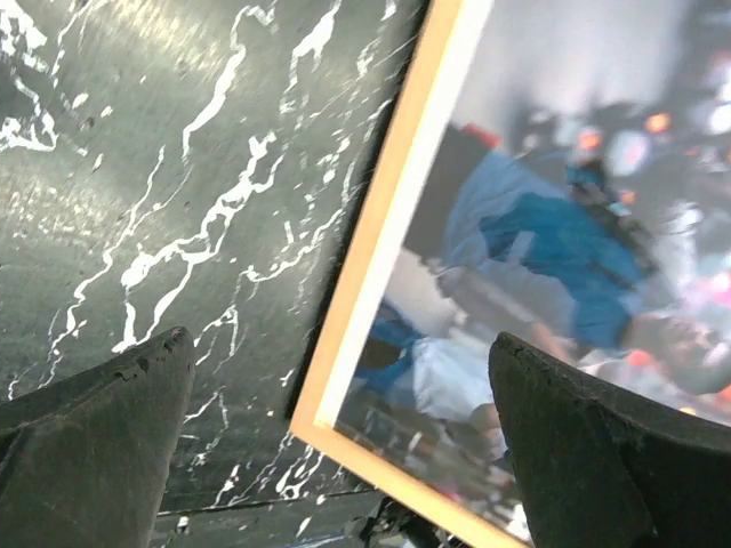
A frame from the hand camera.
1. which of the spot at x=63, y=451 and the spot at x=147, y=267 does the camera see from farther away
the spot at x=147, y=267
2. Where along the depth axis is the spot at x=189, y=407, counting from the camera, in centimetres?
33.7 cm
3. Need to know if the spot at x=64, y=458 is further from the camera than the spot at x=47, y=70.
no
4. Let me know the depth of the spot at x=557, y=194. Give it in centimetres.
30.8 cm
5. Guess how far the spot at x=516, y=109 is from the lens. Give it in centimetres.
31.1 cm
